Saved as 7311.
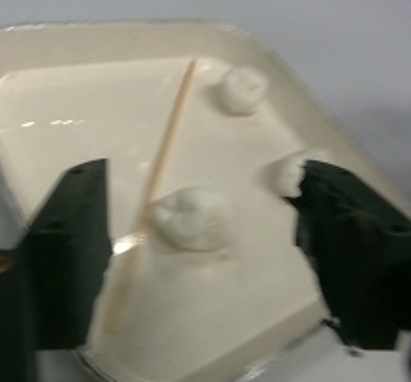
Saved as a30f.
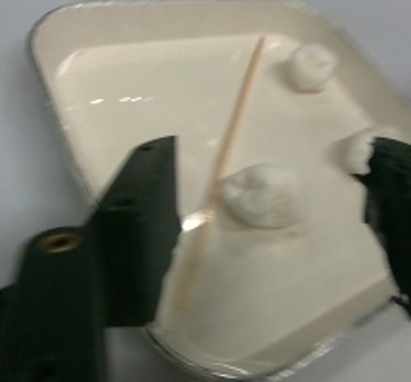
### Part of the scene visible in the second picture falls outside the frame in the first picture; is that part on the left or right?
left

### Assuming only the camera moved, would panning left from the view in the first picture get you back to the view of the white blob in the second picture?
yes

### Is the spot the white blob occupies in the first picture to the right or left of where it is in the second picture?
left

